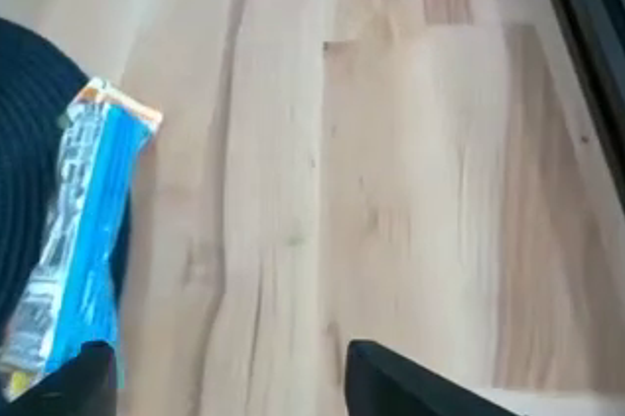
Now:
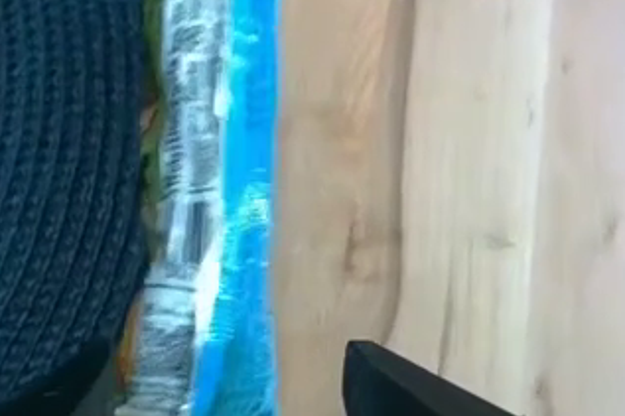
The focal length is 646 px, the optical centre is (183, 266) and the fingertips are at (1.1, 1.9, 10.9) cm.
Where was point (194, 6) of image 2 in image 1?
[78, 136]
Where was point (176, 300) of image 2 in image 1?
[42, 288]
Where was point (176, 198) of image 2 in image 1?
[51, 235]
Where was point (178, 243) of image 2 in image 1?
[46, 257]
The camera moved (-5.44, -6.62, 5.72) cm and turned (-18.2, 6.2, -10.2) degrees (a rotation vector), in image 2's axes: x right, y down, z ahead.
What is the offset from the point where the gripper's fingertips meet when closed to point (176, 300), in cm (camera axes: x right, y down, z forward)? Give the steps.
Match in image 1: (42, 288)
Lens distortion: small
Without the rotation = (42, 288) rotated by (18.2, -6.2, 10.2) degrees = (-25, 41)
Disparity in y = 41 − 300 = -259 px
Pixels from centre = 41 − 266 = -225 px
Depth = (focal length × move down − pixels from centre × move ahead) / disparity = (646 × (-6.62) − (-225) × 5.72) / (-259) = (-4276.52 − (-1287)) / (-259) = -2989.52 / (-259) = 11.5 cm
Right of the camera = (x − centre x) × depth / focal length = (176 − 183) × 11.5 / 646 = -0.1 cm
Down from the camera = (y − centre y) × depth / focal length = (300 − 266) × 11.5 / 646 = 0.6 cm
Offset = (right, down, depth) − fingertips = (-0.1, 0.6, 11.5) − (1.1, 1.9, 10.9) = (-1.2, -1.3, 0.6) cm
Would the fingertips close on that exact spot? maybe
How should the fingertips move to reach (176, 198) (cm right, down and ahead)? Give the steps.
Match in image 1: (51, 235)
Lens distortion: small
Without the rotation = (51, 235) rotated by (18.2, -6.2, 10.2) degrees = (-9, -18)
Disparity in y = -18 − 198 = -216 px
Pixels from centre = -18 − 266 = -284 px
Depth = (focal length × move down − pixels from centre × move ahead) / disparity = (646 × (-6.62) − (-284) × 5.72) / (-216) = (-4276.52 − (-1624.48)) / (-216) = -2652.04 / (-216) = 12.3 cm
Right of the camera = (x − centre x) × depth / focal length = (176 − 183) × 12.3 / 646 = -0.1 cm
Down from the camera = (y − centre y) × depth / focal length = (198 − 266) × 12.3 / 646 = -1.3 cm
Offset = (right, down, depth) − fingertips = (-0.1, -1.3, 12.3) − (1.1, 1.9, 10.9) = (-1.2, -3.2, 1.4) cm
Would the fingertips close on that exact spot? no
